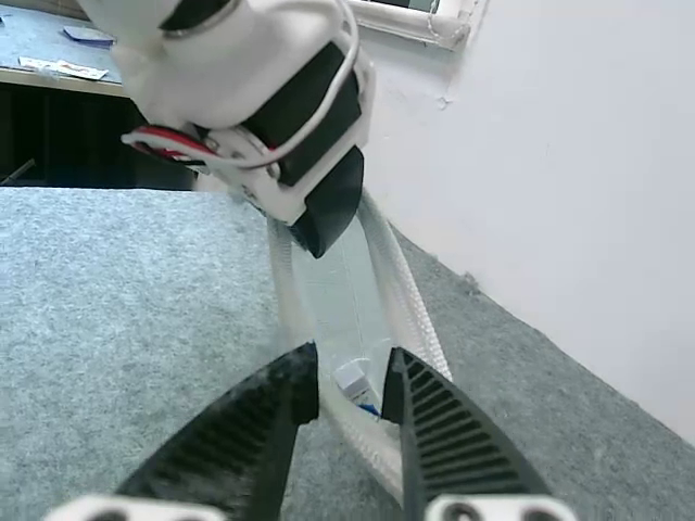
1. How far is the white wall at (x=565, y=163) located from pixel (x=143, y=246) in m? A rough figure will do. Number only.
0.39
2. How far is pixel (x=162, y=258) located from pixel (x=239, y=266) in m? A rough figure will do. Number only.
0.06
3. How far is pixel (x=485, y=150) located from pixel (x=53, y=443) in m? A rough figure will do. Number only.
0.46
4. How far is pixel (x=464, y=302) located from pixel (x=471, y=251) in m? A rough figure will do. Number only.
0.13
